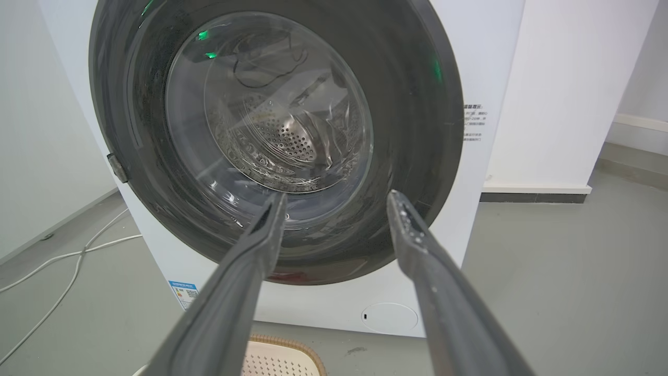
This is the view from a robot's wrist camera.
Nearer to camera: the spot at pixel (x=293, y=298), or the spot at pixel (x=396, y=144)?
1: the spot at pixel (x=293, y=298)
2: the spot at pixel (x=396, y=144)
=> 2
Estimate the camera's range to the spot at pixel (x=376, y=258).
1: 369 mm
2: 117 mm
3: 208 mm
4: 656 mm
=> 1
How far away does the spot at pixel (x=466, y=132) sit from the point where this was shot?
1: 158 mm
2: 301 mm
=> 2
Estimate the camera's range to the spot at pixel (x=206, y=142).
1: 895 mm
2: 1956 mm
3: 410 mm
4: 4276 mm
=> 3
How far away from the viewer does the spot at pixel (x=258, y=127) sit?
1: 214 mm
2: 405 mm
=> 2
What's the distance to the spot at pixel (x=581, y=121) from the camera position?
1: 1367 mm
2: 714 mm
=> 2
